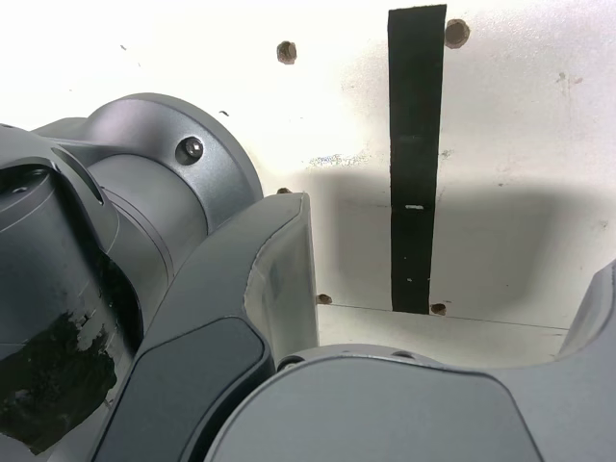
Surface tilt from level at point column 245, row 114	0°
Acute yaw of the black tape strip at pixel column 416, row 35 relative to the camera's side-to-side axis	82°
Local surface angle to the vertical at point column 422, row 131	90°
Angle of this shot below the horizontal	53°
